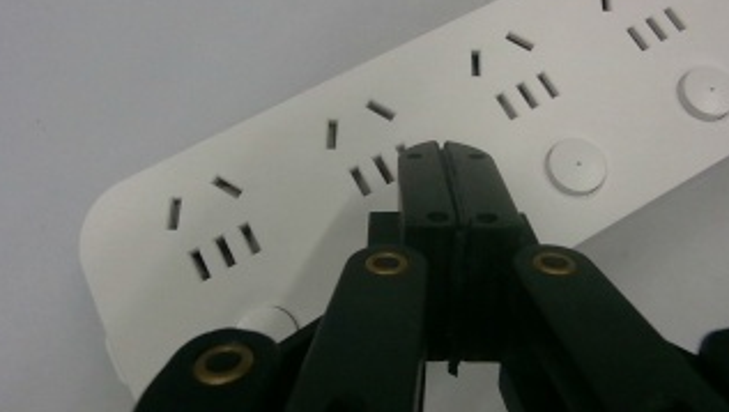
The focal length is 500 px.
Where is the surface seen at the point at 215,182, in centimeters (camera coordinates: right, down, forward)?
(-3.6, -0.6, 12.5)

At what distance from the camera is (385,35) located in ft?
0.554

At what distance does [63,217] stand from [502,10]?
0.466 ft

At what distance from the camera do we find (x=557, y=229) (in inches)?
4.60

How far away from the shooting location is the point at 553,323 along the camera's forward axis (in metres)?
0.059

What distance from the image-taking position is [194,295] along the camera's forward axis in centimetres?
11.8

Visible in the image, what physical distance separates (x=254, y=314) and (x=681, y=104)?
0.119 metres

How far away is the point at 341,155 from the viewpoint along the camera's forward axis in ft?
0.409

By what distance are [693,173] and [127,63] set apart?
0.173m

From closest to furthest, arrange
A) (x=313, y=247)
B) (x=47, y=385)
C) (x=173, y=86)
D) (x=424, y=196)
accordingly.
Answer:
(x=424, y=196), (x=313, y=247), (x=47, y=385), (x=173, y=86)

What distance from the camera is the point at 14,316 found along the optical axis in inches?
5.91

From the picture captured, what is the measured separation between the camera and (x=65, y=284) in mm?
152

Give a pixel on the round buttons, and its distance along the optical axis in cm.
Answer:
[576, 166], 11.9 cm

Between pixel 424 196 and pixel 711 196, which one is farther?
pixel 711 196

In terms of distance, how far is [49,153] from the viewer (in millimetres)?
164

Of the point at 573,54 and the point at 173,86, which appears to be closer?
the point at 573,54

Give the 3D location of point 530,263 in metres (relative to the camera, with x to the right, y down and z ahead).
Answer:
(0.025, 0.009, 0.072)

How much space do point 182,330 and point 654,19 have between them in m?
0.144
